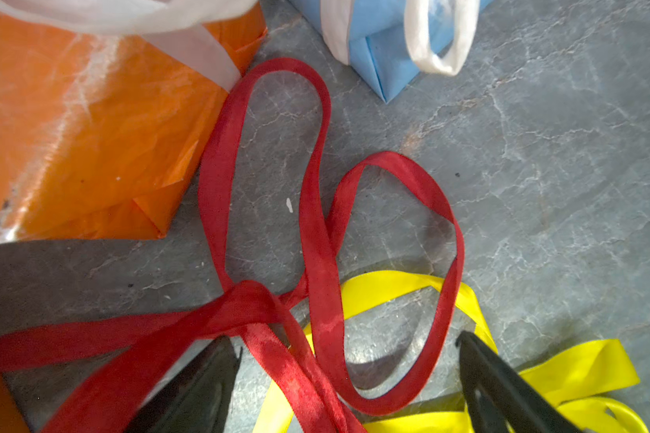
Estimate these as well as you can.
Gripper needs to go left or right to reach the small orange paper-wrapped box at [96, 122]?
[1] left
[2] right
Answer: 1
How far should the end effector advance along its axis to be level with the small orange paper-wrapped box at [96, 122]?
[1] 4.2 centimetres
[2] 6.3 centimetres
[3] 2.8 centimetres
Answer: 3
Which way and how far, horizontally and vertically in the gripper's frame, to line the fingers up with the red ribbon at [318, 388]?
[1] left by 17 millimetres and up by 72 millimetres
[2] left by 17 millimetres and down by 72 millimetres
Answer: 2
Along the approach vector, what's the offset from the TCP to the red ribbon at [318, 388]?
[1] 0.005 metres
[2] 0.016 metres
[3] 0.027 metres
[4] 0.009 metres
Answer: 3
